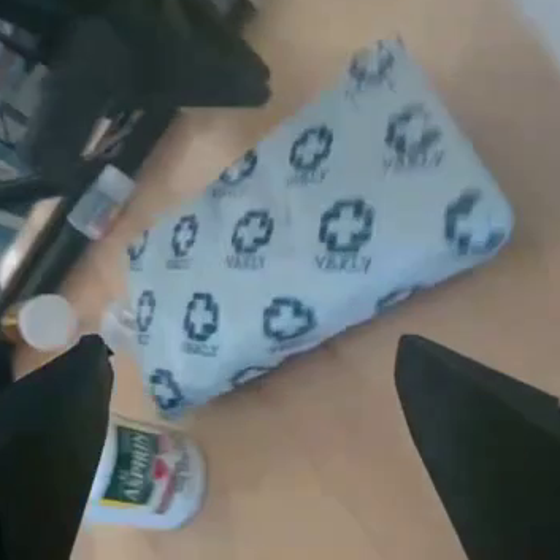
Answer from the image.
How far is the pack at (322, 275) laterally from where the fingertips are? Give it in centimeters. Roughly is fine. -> right 3
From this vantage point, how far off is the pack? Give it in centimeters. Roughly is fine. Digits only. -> 21
